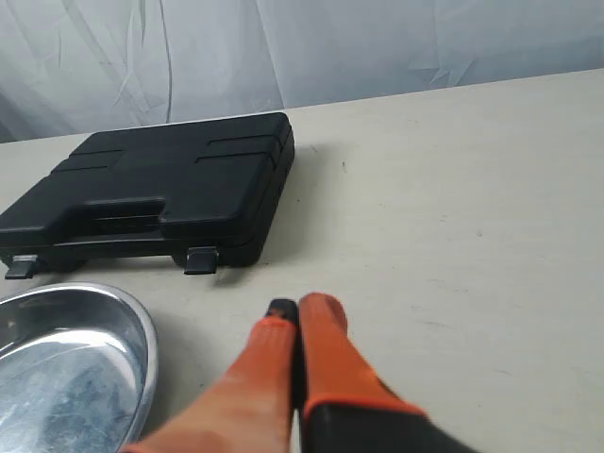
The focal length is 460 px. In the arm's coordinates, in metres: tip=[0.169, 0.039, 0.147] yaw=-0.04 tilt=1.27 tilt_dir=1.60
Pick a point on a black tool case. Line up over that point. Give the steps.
Black tool case: at (190, 191)
Going straight down, the gripper lands: below the picture
Error right in the picture ≈ -0.131 m
Error up in the picture ≈ 0.278 m
Picture right, in the arm's axes = (cos(yaw), sin(yaw)) = (cos(-0.04), sin(-0.04)) = (0.999, -0.040)
Picture up, in the arm's axes = (-sin(yaw), cos(yaw)) = (0.040, 0.999)
Move = error right × picture right + error up × picture up = -0.131 × (0.999, -0.040) + 0.278 × (0.040, 0.999) = (-0.120, 0.283) m
New position = tip + move = (0.169, 0.039) + (-0.120, 0.283) = (0.049, 0.322) m
Length of the move = √((-0.120)² + 0.283²) = 0.307 m
Lined up to begin with (within 0.02 m)? 0.307 ≥ 0.02, so no
